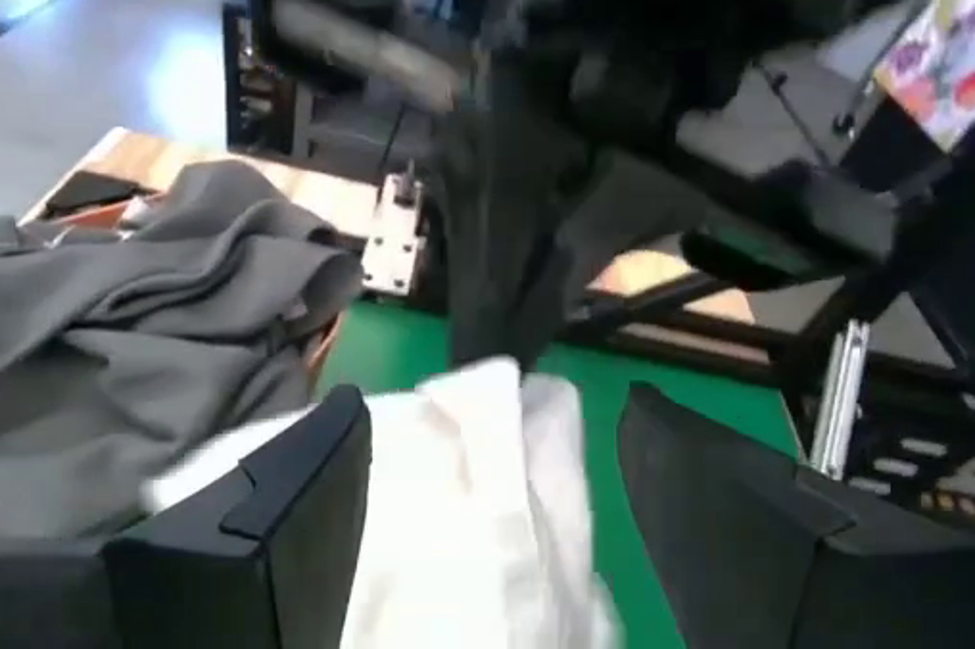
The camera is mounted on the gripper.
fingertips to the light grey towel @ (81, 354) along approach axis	0.218 meters
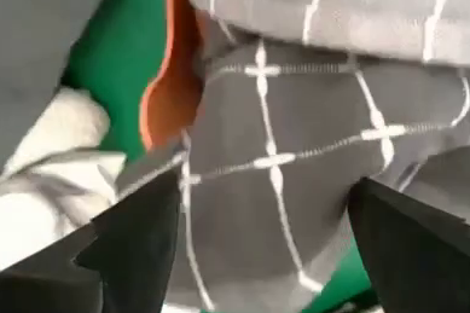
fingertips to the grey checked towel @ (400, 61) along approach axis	0.019 meters
